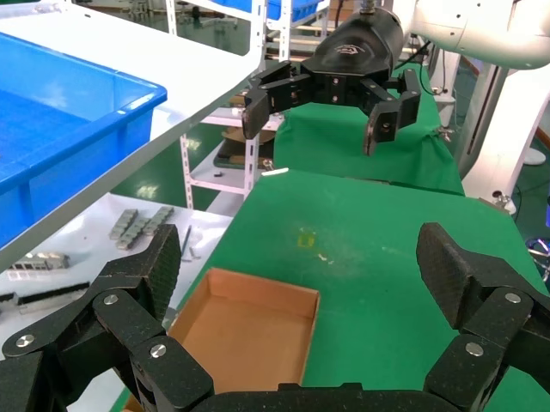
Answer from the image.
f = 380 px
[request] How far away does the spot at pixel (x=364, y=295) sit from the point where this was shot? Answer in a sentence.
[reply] The camera depth at the spot at pixel (x=364, y=295) is 63.8cm.
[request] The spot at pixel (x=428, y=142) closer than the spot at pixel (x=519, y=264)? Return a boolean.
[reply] False
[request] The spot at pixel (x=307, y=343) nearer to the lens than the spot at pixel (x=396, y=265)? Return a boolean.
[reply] True
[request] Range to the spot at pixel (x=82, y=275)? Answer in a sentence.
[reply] The depth of the spot at pixel (x=82, y=275) is 79.1cm.
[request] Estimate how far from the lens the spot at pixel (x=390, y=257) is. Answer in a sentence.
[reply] The spot at pixel (x=390, y=257) sits 72.1cm from the camera.
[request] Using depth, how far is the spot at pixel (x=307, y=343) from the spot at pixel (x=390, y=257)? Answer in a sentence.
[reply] The distance from the spot at pixel (x=307, y=343) to the spot at pixel (x=390, y=257) is 27.0cm.
